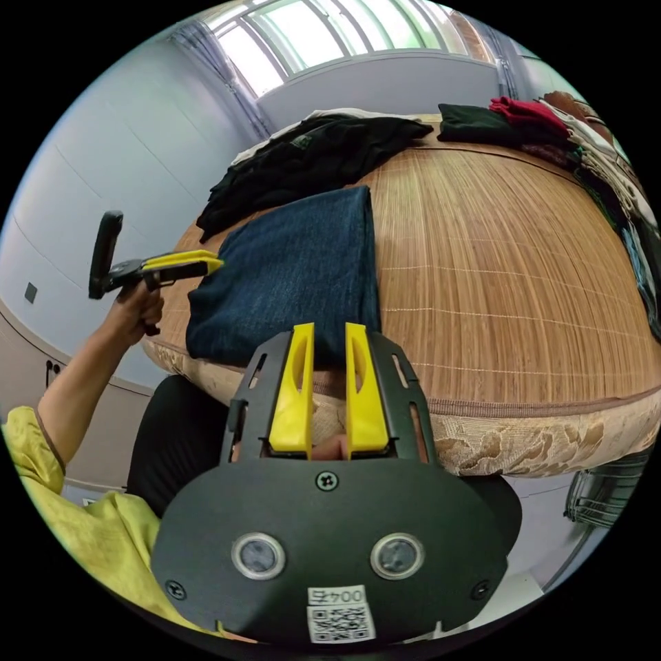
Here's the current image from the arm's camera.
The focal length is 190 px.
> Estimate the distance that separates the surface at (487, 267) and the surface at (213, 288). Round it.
23 in
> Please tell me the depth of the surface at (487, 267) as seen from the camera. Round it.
10 in
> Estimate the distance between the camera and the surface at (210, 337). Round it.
13 in
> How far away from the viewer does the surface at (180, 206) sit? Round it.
54 in
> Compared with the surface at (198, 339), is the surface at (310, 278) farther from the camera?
no
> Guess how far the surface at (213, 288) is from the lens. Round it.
16 in
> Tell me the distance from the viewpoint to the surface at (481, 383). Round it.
8 in
